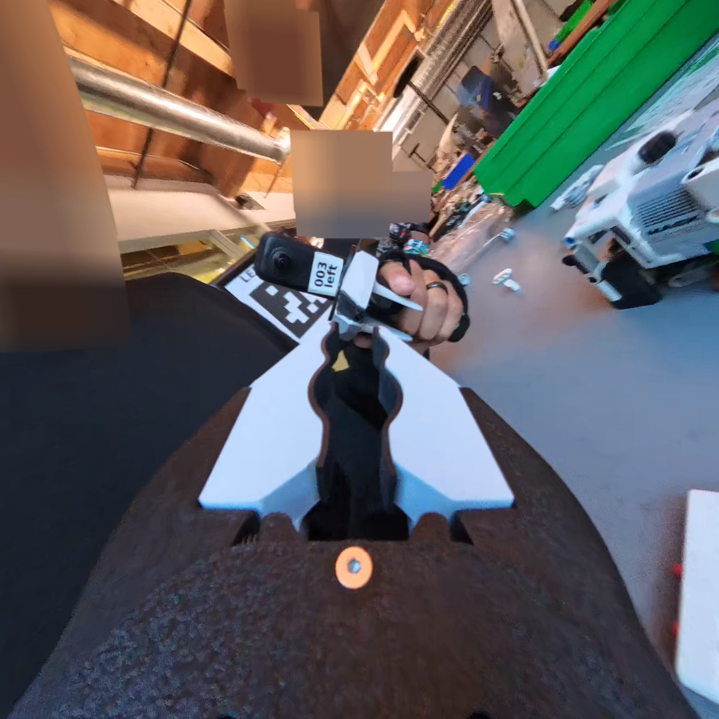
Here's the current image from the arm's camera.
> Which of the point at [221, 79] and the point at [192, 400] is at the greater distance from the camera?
Looks like the point at [221, 79].
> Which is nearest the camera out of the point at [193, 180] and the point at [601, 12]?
The point at [601, 12] is in front.
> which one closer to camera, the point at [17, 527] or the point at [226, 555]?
The point at [226, 555] is nearer.
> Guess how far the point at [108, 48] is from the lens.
Maybe 2.30 metres.
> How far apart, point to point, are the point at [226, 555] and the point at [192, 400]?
Best guess: 0.22 metres.
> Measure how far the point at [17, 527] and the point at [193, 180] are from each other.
It comes to 4.59 metres.
